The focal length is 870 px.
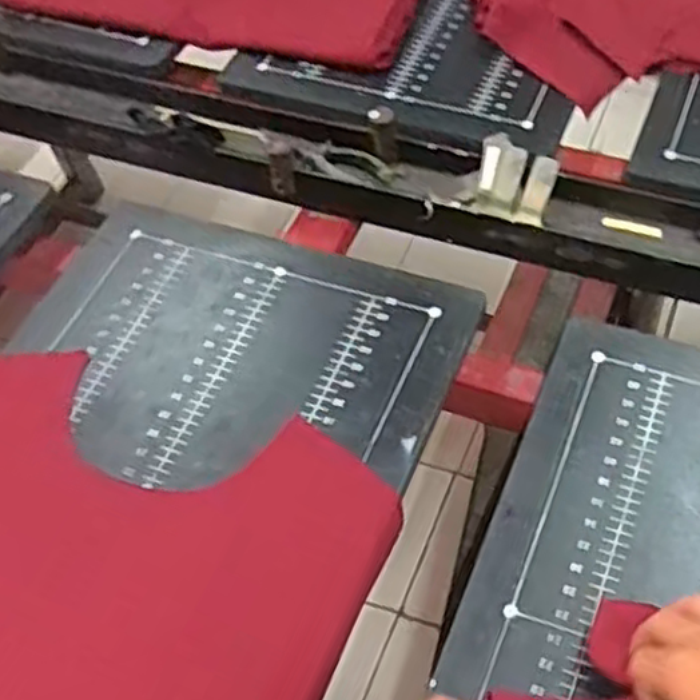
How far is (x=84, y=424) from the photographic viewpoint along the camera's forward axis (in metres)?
0.81

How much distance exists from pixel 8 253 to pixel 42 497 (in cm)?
29.5

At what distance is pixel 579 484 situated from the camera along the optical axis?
692 mm

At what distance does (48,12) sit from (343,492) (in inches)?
30.02

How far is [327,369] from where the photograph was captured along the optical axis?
0.80 meters

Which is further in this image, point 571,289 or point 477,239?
point 571,289

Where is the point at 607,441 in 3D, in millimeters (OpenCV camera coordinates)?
(217, 77, 711)

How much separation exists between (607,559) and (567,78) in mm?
597

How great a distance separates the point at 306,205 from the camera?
94.6 cm

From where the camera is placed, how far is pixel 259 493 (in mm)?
839

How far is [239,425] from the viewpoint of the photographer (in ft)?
2.58

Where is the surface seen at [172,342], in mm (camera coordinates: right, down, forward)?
(-160, -4, 839)

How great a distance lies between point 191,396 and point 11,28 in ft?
1.96

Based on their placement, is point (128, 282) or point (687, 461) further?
point (128, 282)

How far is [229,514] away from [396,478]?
0.661ft

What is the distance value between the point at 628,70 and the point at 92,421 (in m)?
0.69

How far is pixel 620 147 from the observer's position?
967mm

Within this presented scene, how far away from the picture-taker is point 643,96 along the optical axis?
98.3 cm

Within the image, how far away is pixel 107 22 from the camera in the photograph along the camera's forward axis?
1.15m

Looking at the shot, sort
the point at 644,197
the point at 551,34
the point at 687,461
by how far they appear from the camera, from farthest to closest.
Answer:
1. the point at 551,34
2. the point at 644,197
3. the point at 687,461

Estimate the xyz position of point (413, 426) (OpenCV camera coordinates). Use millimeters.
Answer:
(56, 67, 745)

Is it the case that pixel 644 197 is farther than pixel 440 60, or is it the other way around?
pixel 440 60

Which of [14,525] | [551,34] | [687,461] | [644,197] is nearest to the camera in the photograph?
[687,461]
